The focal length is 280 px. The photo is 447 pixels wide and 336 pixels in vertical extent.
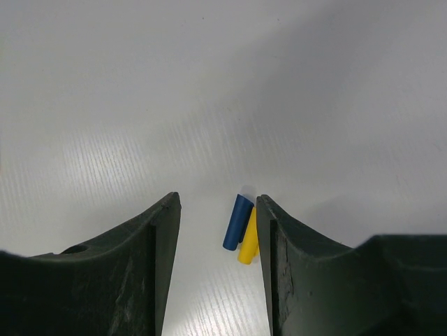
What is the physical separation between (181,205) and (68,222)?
10.4cm

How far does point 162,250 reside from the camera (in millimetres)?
114

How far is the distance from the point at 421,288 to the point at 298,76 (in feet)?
0.656

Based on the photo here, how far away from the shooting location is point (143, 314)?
88mm

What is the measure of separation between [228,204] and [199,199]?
0.94 inches

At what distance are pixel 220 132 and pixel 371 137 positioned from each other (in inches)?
4.42

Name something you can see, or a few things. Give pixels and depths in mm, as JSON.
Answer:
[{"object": "dark blue cap", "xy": [237, 222], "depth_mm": 205}, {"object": "yellow cap", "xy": [248, 243], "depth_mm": 204}]

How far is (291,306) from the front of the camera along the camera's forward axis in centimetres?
6.7

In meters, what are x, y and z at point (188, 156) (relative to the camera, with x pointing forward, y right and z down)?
(0.222, -0.033, -0.008)

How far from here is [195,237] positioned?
217 millimetres

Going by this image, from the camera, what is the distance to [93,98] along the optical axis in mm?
238

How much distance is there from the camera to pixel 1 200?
9.81 inches

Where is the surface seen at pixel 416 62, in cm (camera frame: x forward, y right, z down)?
(19.6, 13.6, -7.5)

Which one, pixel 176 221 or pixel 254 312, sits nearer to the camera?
pixel 176 221

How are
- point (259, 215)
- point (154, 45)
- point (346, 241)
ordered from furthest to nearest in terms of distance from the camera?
point (154, 45)
point (346, 241)
point (259, 215)

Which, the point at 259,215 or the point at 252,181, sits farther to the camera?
the point at 252,181

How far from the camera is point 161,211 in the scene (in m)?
0.114

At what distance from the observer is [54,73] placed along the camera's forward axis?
246mm
